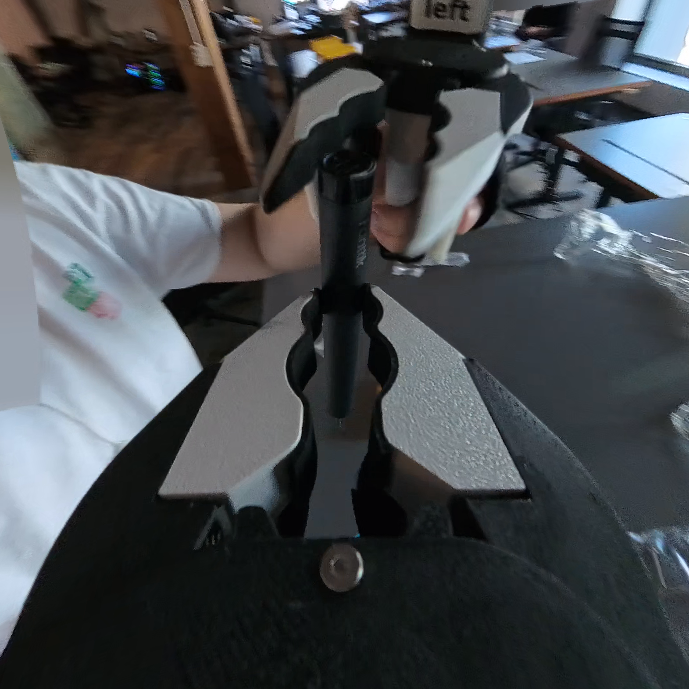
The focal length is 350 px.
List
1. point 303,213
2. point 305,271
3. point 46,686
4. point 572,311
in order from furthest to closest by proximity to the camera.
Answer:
point 305,271, point 572,311, point 303,213, point 46,686

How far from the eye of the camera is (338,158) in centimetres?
9.8

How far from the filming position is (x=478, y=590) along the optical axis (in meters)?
0.05

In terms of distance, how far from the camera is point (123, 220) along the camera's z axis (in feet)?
1.09

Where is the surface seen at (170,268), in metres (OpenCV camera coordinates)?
(-0.184, -0.084, 0.370)

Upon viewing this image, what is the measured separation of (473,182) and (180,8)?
3468 millimetres

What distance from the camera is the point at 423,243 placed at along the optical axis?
0.364 feet

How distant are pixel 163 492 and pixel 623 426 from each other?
1.252 feet

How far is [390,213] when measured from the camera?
20.4 cm

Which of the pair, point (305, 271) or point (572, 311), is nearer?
point (572, 311)

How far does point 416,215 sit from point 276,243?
30.4 centimetres

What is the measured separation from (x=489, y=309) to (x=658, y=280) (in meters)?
0.21

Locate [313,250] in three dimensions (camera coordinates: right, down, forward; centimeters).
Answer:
(-3.5, -10.9, 39.0)

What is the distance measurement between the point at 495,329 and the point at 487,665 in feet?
1.32

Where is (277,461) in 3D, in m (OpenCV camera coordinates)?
(-0.013, 0.022, 0.071)

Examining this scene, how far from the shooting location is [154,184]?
367.0 centimetres

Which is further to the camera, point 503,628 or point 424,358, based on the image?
point 424,358

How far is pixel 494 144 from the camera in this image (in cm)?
12.0

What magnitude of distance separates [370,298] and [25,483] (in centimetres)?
26.8

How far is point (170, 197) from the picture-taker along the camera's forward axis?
361 millimetres

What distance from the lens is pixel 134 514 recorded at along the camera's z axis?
63mm

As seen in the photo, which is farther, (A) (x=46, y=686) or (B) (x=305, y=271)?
(B) (x=305, y=271)

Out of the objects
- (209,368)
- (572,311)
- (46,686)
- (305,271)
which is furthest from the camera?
(305,271)
